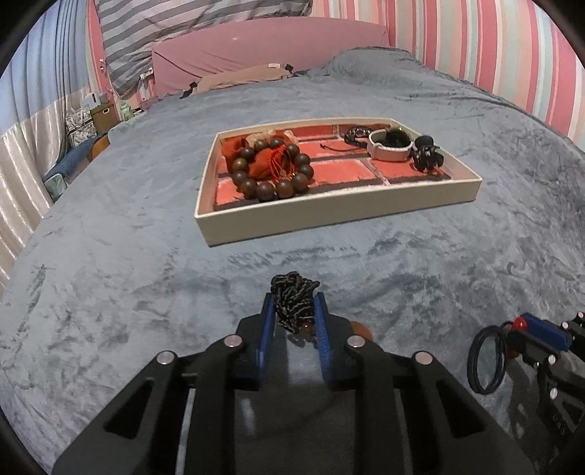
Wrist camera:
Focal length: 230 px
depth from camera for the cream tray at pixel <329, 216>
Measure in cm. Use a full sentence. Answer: Seen from the camera, the cream tray at pixel <329, 216> lies at a depth of 19.5 centimetres.
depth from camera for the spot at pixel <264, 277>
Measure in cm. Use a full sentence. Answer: Seen from the camera, the spot at pixel <264, 277> lies at a depth of 16.8 centimetres.
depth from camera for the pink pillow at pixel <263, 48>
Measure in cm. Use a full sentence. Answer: Seen from the camera, the pink pillow at pixel <263, 48> lies at a depth of 124.4 centimetres.
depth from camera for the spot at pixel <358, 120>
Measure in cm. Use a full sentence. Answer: Seen from the camera, the spot at pixel <358, 120> lies at a depth of 36.4 centimetres.
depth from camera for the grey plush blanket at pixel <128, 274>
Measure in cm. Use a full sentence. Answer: Seen from the camera, the grey plush blanket at pixel <128, 274> lies at a depth of 17.7 centimetres.
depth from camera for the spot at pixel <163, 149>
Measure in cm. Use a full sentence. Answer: Seen from the camera, the spot at pixel <163, 149> lies at a depth of 41.4 centimetres.
